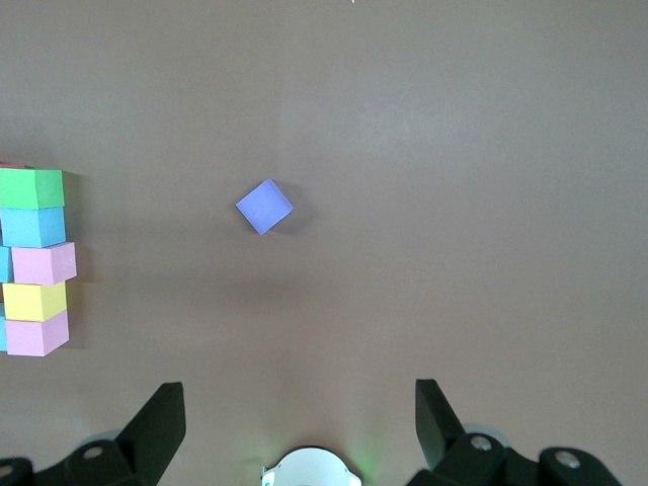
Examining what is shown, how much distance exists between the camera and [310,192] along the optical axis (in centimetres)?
64.5

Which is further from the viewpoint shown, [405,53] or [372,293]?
[372,293]

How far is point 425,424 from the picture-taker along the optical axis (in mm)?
141

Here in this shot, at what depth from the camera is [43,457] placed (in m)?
0.758

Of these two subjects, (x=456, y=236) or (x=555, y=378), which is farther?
(x=555, y=378)

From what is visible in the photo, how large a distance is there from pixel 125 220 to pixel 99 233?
0.170 ft

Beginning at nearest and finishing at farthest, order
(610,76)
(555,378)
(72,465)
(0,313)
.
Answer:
(72,465)
(610,76)
(0,313)
(555,378)

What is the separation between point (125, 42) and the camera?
0.602 metres

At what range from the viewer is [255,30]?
0.596 metres

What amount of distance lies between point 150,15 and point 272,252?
41.3cm

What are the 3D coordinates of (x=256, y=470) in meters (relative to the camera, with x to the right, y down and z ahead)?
(-0.136, 0.439, 0.755)

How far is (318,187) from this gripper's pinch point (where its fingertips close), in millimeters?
503

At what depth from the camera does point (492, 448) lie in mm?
101

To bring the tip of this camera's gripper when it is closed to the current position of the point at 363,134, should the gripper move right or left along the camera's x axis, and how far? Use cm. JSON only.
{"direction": "right", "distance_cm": 7.1}

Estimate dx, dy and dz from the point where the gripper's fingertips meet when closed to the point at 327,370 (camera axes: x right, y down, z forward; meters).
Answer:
(0.013, 0.167, 0.545)

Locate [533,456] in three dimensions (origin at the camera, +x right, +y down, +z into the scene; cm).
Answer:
(39.2, 40.2, 73.6)

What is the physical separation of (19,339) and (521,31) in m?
0.931

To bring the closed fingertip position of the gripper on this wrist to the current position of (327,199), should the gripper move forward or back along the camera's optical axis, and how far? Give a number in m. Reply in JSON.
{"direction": "forward", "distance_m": 0.483}

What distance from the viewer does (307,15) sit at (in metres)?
0.591

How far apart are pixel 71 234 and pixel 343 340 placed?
506 millimetres

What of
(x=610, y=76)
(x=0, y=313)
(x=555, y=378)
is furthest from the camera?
(x=555, y=378)

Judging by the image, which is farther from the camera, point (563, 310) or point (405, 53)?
point (563, 310)

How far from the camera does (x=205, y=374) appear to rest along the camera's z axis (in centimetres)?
71.5

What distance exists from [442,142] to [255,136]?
30.0 cm

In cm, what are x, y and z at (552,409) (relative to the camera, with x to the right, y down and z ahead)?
(41.6, 30.4, 71.6)

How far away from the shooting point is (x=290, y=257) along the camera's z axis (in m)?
0.668

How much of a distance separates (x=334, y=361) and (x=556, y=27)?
64.5 cm
